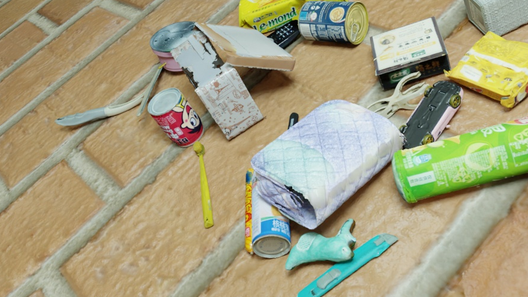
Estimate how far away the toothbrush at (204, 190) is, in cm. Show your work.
Edges: (197, 141), (210, 227)
Physical size across the view ≈ 14.3 cm
Apparent size = √((210 - 197)² + (227 - 141)²) = 87 px
Focal length ≈ 550 px
Depth = focal length × physical size / apparent size = 550 × 14.3 / 87 = 90.4 cm
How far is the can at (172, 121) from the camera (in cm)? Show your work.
Edges: (157, 92), (196, 141)
Physical size across the view ≈ 11.1 cm
Apparent size = √((196 - 157)² + (141 - 92)²) = 63 px
Depth = focal length × physical size / apparent size = 550 × 11.1 / 63 = 96.9 cm
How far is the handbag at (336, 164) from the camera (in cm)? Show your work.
Edges: (271, 204), (373, 112)
Physical size across the view ≈ 19.2 cm
Apparent size = √((373 - 271)² + (204 - 112)²) = 137 px
Depth = focal length × physical size / apparent size = 550 × 19.2 / 137 = 77.1 cm
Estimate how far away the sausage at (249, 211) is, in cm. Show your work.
Edges: (248, 169), (249, 253)
Physical size across the view ≈ 12.6 cm
Apparent size = √((249 - 248)² + (253 - 169)²) = 84 px
Depth = focal length × physical size / apparent size = 550 × 12.6 / 84 = 82.5 cm
